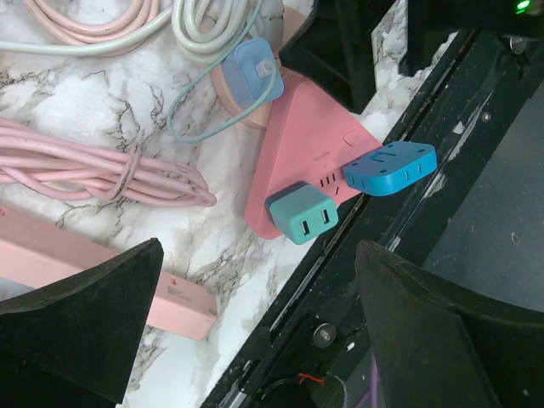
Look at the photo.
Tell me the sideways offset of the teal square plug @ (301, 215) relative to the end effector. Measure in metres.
Right: 0.026 m.
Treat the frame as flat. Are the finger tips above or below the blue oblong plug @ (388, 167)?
Below.
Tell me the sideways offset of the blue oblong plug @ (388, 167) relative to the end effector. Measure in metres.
Right: 0.094 m.
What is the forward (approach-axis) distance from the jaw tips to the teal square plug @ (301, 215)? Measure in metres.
0.068 m.
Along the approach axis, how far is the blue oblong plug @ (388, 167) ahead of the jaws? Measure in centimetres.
10.5 cm.
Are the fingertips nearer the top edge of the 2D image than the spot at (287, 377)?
Yes.
